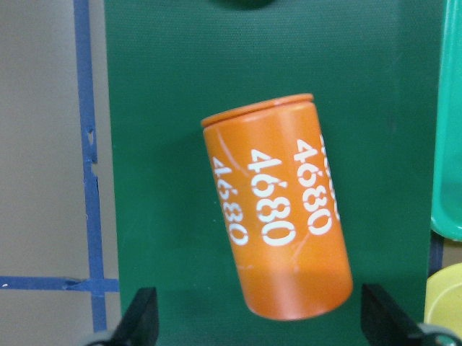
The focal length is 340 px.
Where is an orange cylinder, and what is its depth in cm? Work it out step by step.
Pixel: (267, 151)
Endpoints: (255, 104), (305, 317)
Span in pixels = √((305 − 255)² + (317 − 104)²) = 219 px
Physical span ≈ 7.9 cm
Distance from the camera = focal length × physical span / span in pixels = 340 × 7.9 / 219 = 12.3 cm
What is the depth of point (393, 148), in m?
0.154
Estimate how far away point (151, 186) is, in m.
0.158
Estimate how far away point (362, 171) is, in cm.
15.6
